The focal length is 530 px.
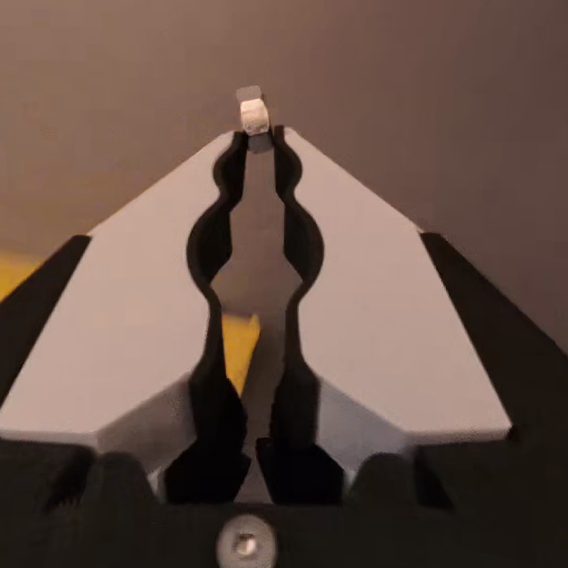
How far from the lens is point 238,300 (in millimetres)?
314

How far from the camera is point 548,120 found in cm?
29.6

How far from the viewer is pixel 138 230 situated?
96 millimetres

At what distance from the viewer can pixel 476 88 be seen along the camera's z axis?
0.931ft

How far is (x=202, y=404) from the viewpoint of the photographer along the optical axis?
7.7 cm

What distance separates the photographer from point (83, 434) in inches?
2.68

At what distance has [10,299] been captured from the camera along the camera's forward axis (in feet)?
0.272

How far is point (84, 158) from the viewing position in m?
0.271
